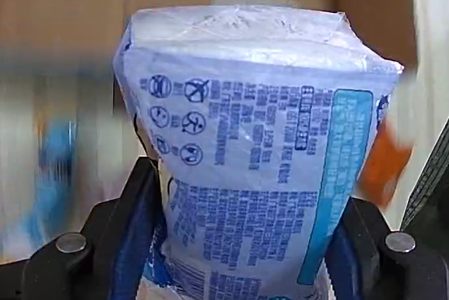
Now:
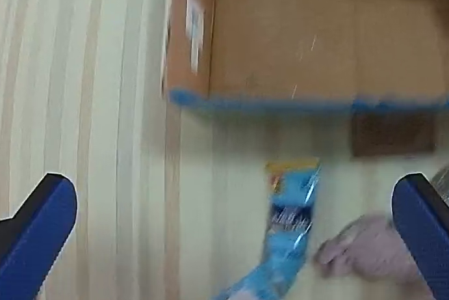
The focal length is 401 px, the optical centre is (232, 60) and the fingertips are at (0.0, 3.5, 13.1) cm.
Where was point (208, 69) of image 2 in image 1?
out of view
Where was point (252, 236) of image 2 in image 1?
[24, 182]
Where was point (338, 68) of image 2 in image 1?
[102, 23]
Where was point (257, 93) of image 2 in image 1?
[26, 44]
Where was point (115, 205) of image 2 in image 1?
out of view
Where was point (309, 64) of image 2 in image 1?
[75, 19]
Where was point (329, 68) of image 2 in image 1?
[94, 23]
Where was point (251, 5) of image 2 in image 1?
out of view
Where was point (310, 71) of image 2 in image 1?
[75, 26]
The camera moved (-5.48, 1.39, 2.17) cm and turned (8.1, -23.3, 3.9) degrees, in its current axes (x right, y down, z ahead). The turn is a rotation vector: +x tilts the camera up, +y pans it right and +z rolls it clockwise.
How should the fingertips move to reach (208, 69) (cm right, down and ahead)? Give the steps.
Same point in image 1: out of view, so can't triangulate
Estimated depth ≈ 31.4 cm
Right of the camera = (x − centre x) × depth ÷ focal length = (208 − 232) × 31.4 ÷ 401 = -1.9 cm
Down from the camera = (y − centre y) × depth ÷ focal length = (69 − 60) × 31.4 ÷ 401 = 0.7 cm
From the fingertips = (right, down, depth) − fingertips = (-1.9, 0.7, 31.4) − (0.0, 3.5, 13.1) = (-1.9, -2.8, 18.3) cm
Between the fingers? no
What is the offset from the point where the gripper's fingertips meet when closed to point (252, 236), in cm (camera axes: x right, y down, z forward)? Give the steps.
Same point in image 1: (24, 182)
Lens distortion: too large to triangulate
Estimated depth ≈ 29.1 cm
Right of the camera ≈ 1.6 cm
Down from the camera ≈ 13.7 cm
From the fingertips = (right, down, depth) − fingertips = (1.6, 13.7, 29.1) − (0.0, 3.5, 13.1) = (1.6, 10.2, 16.0) cm
Between the fingers? no
